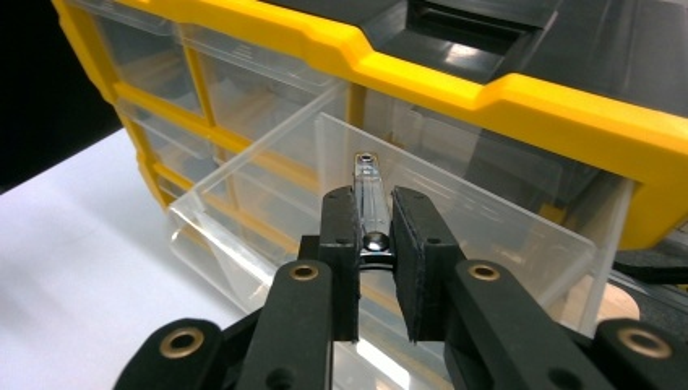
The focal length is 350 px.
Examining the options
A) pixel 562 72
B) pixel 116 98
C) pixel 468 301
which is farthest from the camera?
pixel 116 98

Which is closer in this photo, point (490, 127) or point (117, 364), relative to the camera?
point (490, 127)

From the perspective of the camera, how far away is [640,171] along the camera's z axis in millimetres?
115

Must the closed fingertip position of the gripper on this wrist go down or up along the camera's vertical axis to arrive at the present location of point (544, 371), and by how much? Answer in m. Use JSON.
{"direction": "down", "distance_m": 0.017}

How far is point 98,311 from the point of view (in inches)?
15.28

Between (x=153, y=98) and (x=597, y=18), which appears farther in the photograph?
(x=153, y=98)

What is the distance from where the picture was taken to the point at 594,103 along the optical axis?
0.12 meters

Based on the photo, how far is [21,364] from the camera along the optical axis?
35.1cm

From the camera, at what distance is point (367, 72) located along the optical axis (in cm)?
14.9

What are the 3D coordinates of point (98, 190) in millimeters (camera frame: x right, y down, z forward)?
(-356, -5, 508)

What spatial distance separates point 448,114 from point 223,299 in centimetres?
34.7

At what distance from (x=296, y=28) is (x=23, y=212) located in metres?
0.54

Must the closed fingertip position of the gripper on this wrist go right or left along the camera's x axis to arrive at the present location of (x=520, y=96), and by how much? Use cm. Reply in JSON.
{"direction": "right", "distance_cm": 5.3}

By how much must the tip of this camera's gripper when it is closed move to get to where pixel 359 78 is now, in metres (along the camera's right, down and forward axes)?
(-0.002, -0.057, 0.040)

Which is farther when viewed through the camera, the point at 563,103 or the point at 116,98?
the point at 116,98

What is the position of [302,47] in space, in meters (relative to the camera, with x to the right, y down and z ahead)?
(-0.019, -0.068, 0.163)

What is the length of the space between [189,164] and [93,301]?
20.9 centimetres

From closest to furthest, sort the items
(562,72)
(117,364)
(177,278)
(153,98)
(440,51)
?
(562,72) < (440,51) < (153,98) < (117,364) < (177,278)

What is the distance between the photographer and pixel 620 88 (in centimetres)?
12.9

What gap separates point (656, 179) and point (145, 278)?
46.4 cm

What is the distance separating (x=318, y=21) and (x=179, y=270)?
36.5cm

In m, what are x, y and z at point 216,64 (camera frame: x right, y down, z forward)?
(-0.079, -0.081, 0.219)

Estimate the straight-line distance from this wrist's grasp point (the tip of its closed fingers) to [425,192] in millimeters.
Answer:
35

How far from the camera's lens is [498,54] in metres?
0.16

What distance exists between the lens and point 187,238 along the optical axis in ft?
0.37

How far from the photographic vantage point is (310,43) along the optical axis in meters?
0.16

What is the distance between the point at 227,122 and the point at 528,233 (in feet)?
0.68
